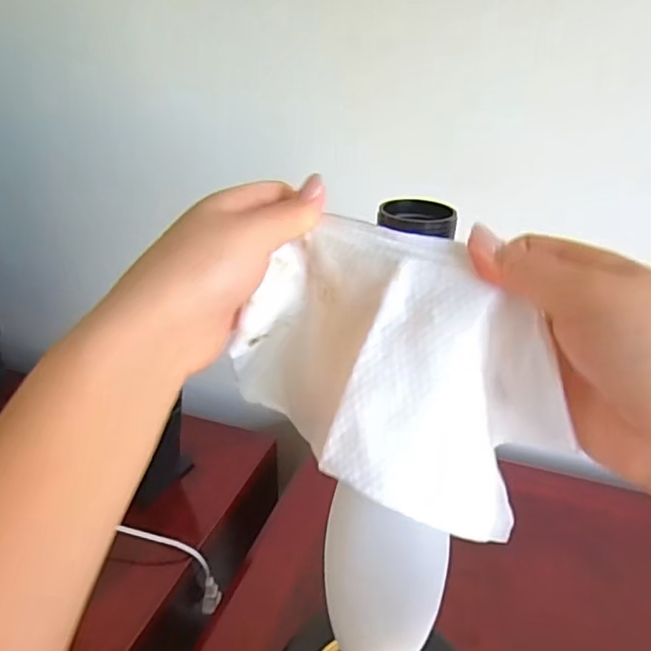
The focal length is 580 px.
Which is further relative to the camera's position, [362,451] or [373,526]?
[373,526]

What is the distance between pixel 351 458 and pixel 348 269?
0.091 m

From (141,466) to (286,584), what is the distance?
0.398m

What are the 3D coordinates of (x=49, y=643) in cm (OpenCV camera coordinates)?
(-11.3, 13.0, 23.7)

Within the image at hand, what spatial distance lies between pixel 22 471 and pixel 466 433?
18.2cm

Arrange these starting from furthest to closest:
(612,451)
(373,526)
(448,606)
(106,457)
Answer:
(448,606) > (373,526) > (106,457) > (612,451)

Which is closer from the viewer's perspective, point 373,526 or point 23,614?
point 23,614

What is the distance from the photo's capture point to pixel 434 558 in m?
0.388

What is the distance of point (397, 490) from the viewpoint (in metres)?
0.245

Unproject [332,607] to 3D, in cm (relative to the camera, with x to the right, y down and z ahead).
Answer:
(0.5, 19.9, 40.8)

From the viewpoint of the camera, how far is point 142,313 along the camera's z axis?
23.2 cm

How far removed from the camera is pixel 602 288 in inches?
8.07

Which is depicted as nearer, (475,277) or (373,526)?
(475,277)

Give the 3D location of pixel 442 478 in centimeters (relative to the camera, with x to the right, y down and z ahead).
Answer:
(5.0, 6.6, 24.8)

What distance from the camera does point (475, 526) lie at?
0.254m

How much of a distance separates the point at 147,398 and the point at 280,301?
0.298 ft

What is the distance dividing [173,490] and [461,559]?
0.361 m

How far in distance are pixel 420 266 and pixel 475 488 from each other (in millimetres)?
102

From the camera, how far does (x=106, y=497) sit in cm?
24.5

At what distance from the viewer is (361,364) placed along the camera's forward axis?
10.20 inches

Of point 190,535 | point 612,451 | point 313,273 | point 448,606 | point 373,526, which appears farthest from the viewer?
point 190,535

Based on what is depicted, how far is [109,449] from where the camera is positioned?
0.240 metres

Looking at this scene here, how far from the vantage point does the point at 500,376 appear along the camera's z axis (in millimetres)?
276
